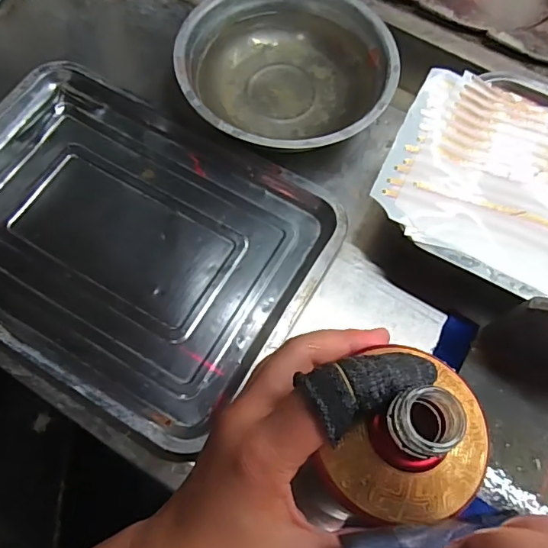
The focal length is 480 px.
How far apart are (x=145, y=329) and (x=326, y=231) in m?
0.177

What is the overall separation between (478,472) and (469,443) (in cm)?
1.3

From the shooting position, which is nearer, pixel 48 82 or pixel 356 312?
pixel 356 312

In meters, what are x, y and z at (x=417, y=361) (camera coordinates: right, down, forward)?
(0.059, 0.037, 0.200)

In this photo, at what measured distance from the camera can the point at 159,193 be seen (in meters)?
0.443

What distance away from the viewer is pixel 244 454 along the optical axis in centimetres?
18.9

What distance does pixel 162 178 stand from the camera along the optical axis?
1.470 feet

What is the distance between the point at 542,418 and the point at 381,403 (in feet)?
0.820

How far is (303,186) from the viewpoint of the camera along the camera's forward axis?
0.438 meters

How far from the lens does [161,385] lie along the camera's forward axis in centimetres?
37.0

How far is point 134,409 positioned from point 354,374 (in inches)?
8.70

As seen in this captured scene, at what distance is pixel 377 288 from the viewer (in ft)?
1.380

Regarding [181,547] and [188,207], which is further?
[188,207]

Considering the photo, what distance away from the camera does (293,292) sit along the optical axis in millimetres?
394

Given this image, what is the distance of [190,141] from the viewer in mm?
462

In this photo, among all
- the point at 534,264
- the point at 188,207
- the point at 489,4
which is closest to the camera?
the point at 534,264

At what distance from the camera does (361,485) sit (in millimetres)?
196

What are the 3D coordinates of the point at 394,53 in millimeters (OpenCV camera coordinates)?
(111, -204, 459)

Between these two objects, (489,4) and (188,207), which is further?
(489,4)

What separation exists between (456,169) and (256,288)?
194mm

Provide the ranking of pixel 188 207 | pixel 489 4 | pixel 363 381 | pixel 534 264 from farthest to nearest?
pixel 489 4, pixel 188 207, pixel 534 264, pixel 363 381

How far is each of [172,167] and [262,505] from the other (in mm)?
341

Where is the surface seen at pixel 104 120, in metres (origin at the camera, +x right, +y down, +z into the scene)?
(-0.167, -0.150, 0.470)
